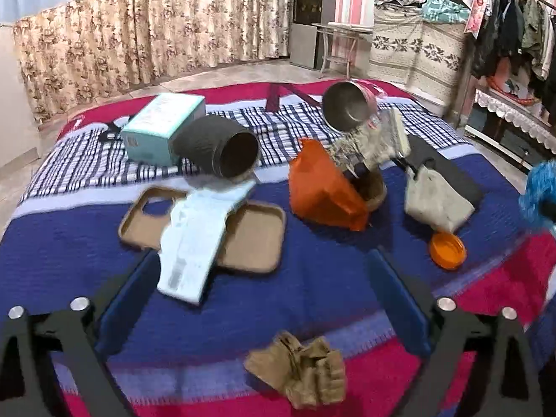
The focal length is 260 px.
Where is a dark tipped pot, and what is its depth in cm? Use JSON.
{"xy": [219, 150], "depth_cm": 24.6}
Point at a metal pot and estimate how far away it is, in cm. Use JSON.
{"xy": [346, 106], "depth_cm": 35.6}
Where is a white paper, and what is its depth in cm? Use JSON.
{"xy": [195, 243], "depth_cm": 19.9}
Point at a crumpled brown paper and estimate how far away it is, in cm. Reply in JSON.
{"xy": [297, 371], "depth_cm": 12.3}
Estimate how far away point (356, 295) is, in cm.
17.9
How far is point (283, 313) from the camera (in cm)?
17.0
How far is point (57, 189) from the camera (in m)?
0.25
